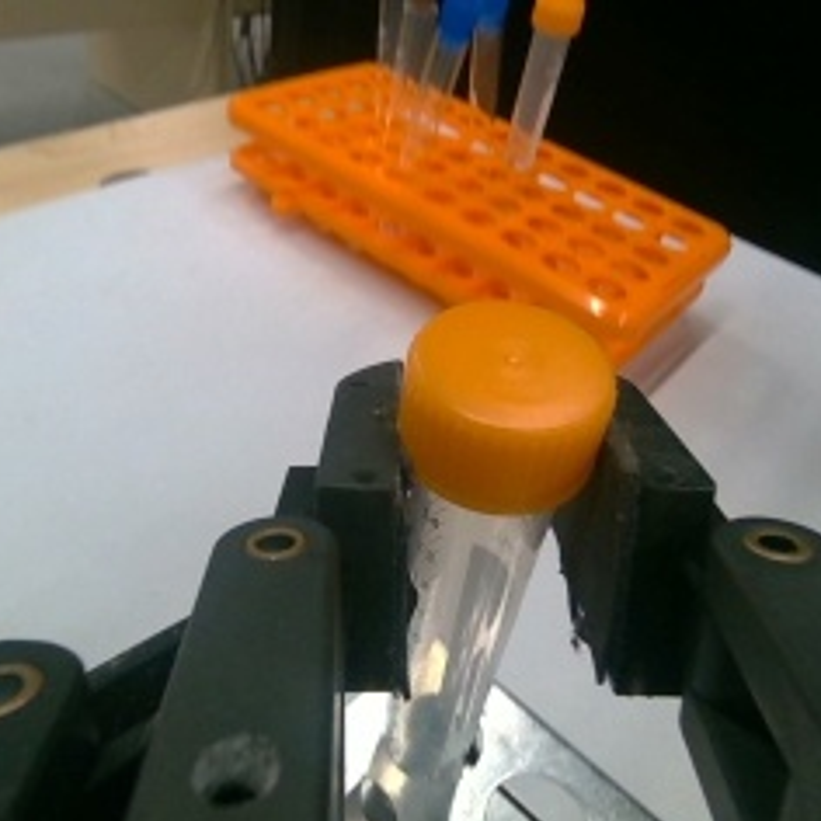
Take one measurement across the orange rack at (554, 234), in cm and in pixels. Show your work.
Actual size ≈ 24.4 cm
Opposite edges: (236, 100), (680, 308)
Apparent size = √((680 − 236)² + (308 − 100)²) = 490 px
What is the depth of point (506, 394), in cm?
8.4
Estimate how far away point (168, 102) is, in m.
1.835
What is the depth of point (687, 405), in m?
0.343
